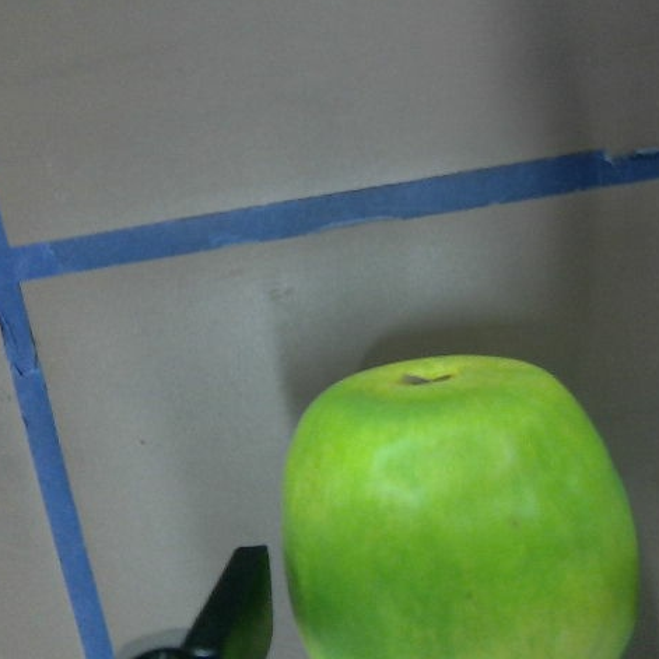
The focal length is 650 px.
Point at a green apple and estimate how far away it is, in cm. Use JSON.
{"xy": [458, 525], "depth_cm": 13.2}
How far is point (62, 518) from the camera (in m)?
0.20
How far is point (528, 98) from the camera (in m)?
0.17
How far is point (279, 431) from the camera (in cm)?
19.3
